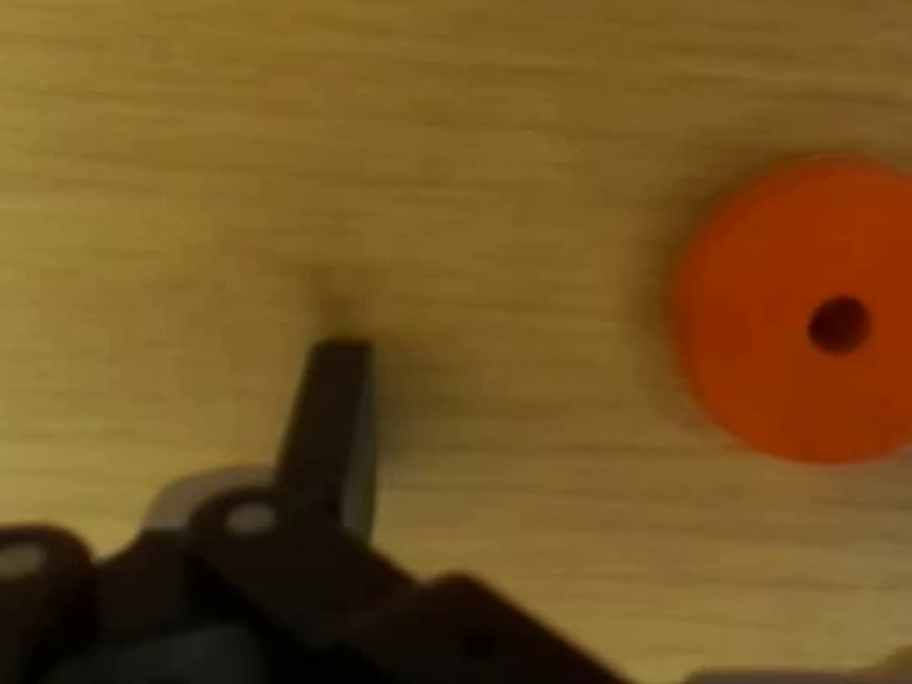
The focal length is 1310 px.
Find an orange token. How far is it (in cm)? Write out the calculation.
Location: (830, 307)
Edges: (832, 158), (832, 462)
Apparent span = 462 − 158 = 304 px
True span ≈ 3.5 cm
Depth = focal length × true span / apparent span = 1310 × 3.5 / 304 = 15.1 cm
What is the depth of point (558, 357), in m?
0.159
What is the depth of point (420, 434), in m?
0.161
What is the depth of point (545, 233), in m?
0.155
